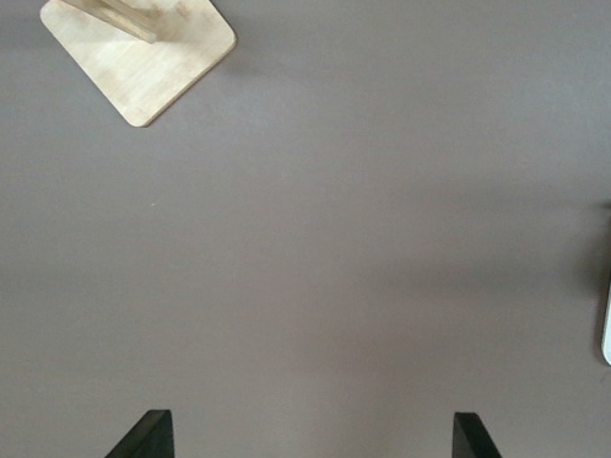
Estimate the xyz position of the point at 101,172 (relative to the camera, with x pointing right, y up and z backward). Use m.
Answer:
(-0.246, 0.067, -0.598)

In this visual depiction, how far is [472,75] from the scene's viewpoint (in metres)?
0.540

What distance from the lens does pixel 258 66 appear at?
1.838 feet

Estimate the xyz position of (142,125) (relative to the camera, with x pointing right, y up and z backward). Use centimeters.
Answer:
(-18.8, 11.9, -57.5)

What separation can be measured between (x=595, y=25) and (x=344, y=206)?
34.8 centimetres

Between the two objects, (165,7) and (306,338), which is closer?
(165,7)

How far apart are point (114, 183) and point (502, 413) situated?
58.1cm

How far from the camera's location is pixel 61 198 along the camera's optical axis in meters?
0.608

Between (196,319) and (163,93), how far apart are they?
278 mm

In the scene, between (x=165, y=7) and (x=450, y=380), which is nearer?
(x=165, y=7)

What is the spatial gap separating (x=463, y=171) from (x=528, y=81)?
12.3 cm

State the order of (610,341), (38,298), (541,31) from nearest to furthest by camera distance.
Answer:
(541,31) → (610,341) → (38,298)

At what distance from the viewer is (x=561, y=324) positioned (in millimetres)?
580

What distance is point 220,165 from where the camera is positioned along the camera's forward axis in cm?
58.3

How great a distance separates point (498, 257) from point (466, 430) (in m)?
0.486

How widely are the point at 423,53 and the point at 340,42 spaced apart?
95 millimetres

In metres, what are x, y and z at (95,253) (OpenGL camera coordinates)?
(-0.263, -0.032, -0.617)

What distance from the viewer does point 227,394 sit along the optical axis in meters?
0.636

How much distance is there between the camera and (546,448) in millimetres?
611

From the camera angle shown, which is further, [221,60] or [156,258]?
[156,258]

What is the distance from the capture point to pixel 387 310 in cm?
59.6

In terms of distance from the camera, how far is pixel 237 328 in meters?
0.618

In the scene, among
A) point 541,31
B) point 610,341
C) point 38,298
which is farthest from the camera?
point 38,298
